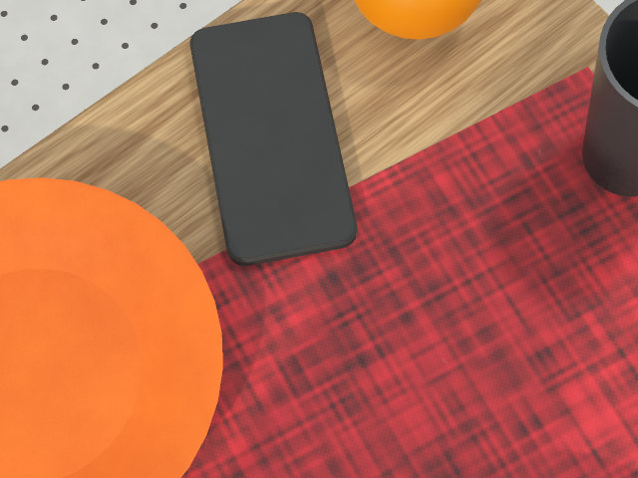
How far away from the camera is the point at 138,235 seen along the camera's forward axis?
2.240ft

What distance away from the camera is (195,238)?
70.3 centimetres

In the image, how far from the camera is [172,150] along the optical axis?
722 millimetres

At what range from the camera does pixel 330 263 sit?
0.695 meters

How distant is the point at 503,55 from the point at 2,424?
0.336 meters

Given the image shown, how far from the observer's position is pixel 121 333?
67.8cm

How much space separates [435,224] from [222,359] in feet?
0.451

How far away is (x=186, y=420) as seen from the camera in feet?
2.118

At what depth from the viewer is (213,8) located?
1674 millimetres

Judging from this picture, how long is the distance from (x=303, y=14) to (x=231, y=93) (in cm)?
6.3

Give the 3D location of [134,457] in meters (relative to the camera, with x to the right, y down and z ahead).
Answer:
(-0.090, 0.107, 0.648)

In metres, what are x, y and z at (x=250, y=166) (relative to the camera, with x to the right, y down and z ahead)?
(-0.036, -0.039, 0.708)

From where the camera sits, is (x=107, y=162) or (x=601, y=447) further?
(x=107, y=162)

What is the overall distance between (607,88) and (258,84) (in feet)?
0.660

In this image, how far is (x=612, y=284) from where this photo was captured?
688 mm

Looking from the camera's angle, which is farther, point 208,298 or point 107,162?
point 107,162

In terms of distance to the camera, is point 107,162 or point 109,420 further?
point 107,162

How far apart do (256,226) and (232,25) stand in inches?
4.84

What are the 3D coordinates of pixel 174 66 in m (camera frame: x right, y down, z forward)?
(-0.081, -0.097, 0.742)

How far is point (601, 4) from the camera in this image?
1666mm

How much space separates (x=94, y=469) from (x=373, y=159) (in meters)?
0.220
